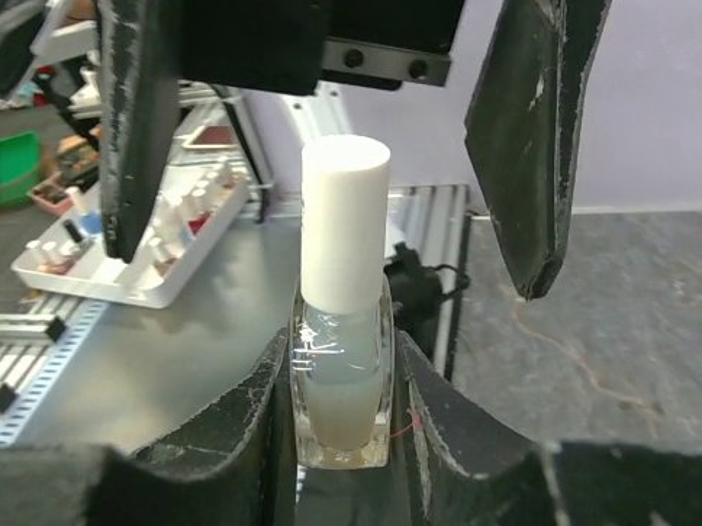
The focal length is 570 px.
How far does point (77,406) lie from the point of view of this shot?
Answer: Roughly 25.6 inches.
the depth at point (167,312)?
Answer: Roughly 29.0 inches.
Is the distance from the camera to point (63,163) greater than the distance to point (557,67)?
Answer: Yes.
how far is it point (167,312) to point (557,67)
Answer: Roughly 27.1 inches.
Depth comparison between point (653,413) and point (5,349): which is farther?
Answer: Point (5,349).
